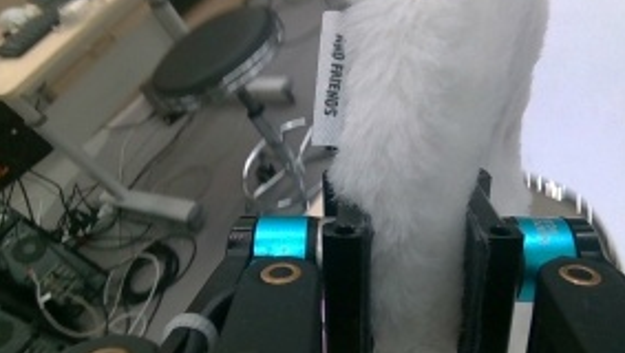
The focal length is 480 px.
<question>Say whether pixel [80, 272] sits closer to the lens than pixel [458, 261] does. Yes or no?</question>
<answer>no</answer>
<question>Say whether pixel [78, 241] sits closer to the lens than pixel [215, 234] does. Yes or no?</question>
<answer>no</answer>
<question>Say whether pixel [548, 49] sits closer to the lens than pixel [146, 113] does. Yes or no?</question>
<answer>yes</answer>
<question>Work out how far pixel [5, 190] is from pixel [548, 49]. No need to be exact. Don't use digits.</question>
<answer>eight feet</answer>
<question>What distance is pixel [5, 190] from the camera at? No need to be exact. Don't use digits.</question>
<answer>eight feet</answer>
